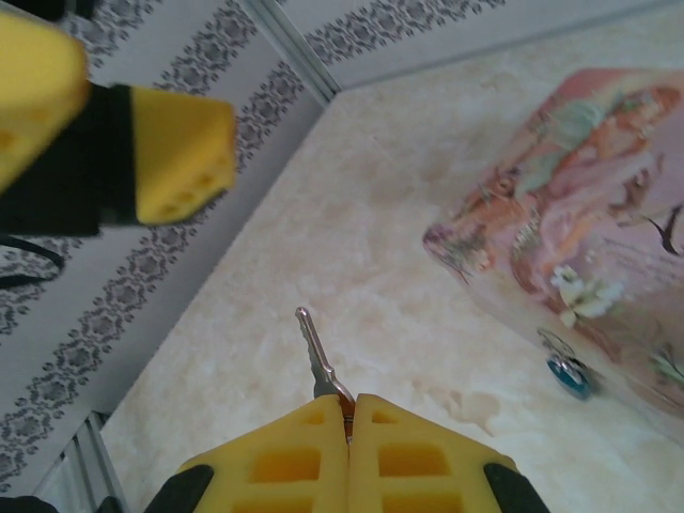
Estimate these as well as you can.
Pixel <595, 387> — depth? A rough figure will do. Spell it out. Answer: two hundred sixty-two millimetres
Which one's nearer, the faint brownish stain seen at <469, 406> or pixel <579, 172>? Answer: pixel <579, 172>
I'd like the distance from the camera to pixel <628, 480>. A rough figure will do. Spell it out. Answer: two hundred twenty-seven millimetres
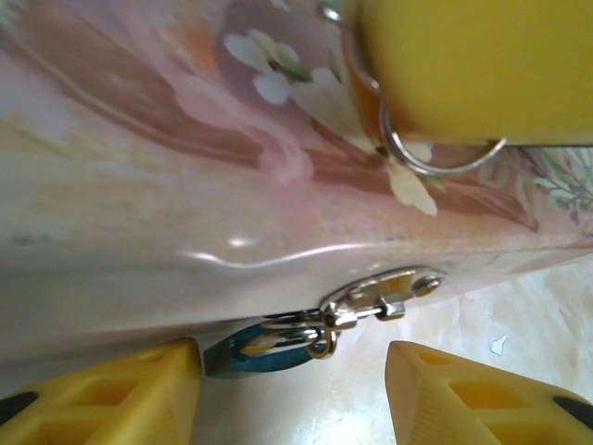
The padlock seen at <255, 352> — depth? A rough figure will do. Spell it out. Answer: eighty-nine millimetres
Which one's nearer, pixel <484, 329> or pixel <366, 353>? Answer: pixel <366, 353>
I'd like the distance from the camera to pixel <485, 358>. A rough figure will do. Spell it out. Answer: one hundred seventy millimetres
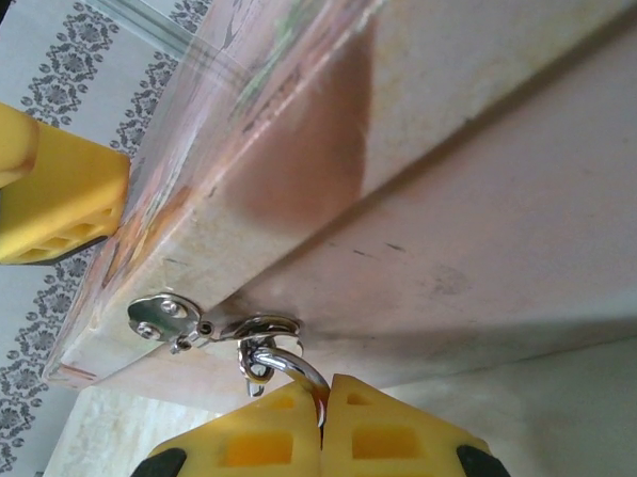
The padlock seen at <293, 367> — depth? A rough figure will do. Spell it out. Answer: eighty-six millimetres
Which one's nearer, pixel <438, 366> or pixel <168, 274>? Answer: pixel <168, 274>
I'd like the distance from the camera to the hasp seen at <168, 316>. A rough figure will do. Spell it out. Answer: eighty-one millimetres
